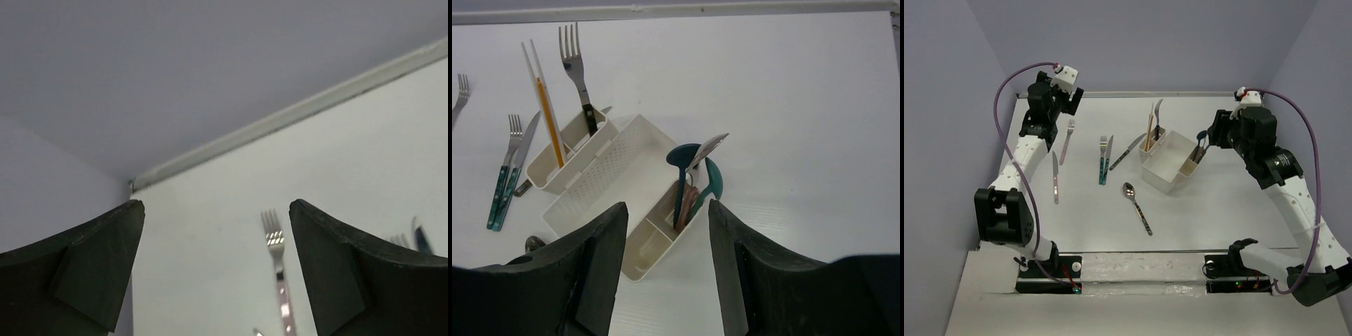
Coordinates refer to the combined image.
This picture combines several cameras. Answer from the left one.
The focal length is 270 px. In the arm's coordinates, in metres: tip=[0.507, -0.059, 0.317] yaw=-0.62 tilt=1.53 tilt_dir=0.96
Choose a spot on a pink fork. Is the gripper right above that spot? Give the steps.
Pink fork: pixel (279, 272)
Spot straight below the gripper: (306, 302)
Gap right in the picture ≈ -0.031 m
Gap up in the picture ≈ 0.044 m
Picture right, in the arm's axes = (cos(yaw), sin(yaw)) = (cos(-0.62), sin(-0.62)) = (0.814, -0.581)
Picture up, in the arm's axes = (-sin(yaw), cos(yaw)) = (0.581, 0.814)
Move = gap right · picture right + gap up · picture up = -0.031 · (0.814, -0.581) + 0.044 · (0.581, 0.814) = (0.000, 0.054) m
Target = tip + move = (0.507, -0.059) + (0.000, 0.054) = (0.507, -0.005) m
Distance to move = √(0.000² + 0.054²) = 0.054 m
Lined up (within 0.02 m)? 0.054 ≥ 0.02, so no
